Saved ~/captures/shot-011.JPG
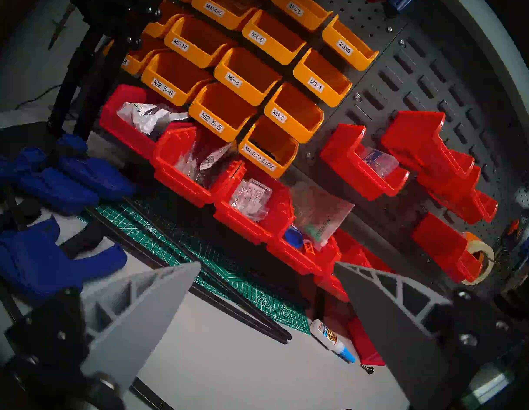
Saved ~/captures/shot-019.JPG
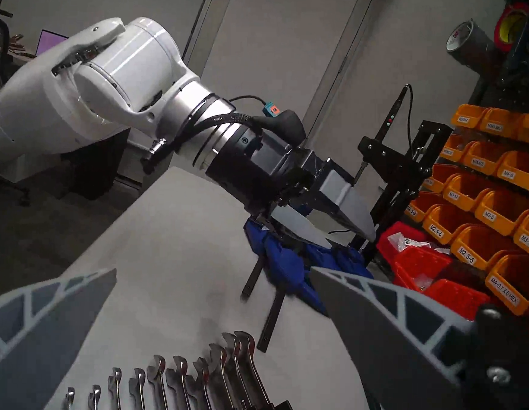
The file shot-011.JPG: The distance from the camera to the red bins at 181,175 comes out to 0.28 metres.
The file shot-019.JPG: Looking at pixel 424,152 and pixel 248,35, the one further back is pixel 248,35.
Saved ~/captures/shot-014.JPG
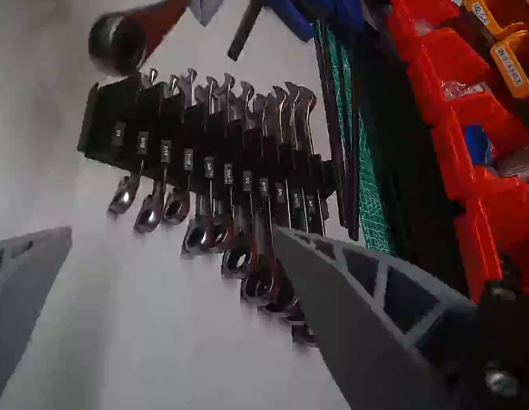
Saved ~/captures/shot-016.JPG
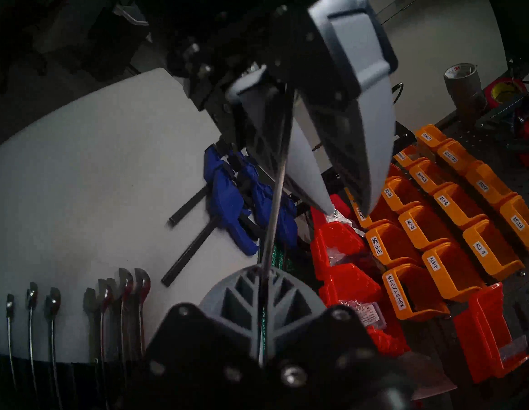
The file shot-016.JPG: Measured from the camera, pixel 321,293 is 0.34 metres away.
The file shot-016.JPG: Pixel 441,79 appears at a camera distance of 1.31 metres.
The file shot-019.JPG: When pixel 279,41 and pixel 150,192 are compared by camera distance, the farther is pixel 279,41.
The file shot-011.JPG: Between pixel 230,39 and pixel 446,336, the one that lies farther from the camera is pixel 230,39.
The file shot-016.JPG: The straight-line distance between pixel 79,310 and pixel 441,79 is 2.07 metres.
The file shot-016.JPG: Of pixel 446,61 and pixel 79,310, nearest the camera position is pixel 79,310.
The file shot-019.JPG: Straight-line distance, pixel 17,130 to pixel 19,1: 2.73 metres.
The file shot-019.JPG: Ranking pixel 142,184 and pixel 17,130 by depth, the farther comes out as pixel 142,184.
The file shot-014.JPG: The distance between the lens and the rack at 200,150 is 0.28 metres.
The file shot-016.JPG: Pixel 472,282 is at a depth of 0.31 metres.
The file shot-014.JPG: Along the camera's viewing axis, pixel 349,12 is 0.57 metres out.
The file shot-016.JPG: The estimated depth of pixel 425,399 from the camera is 0.20 metres.
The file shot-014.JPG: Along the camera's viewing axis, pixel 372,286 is 0.09 metres out.
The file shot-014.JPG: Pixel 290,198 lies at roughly 0.34 metres from the camera.
